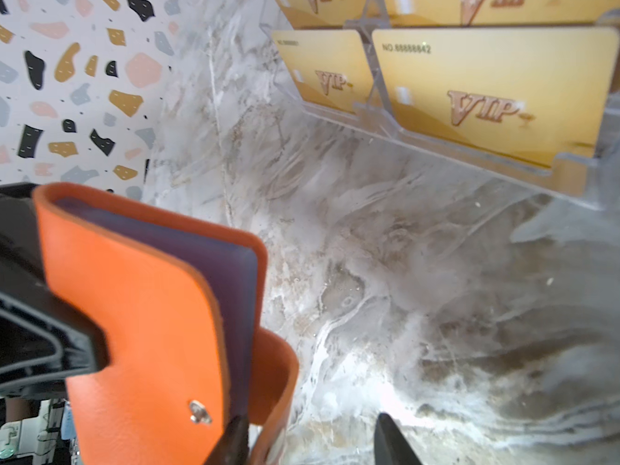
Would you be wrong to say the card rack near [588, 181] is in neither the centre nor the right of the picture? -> yes
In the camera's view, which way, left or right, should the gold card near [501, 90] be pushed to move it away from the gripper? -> right
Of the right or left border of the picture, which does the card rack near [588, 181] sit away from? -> left
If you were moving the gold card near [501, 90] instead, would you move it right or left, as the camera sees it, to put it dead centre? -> left
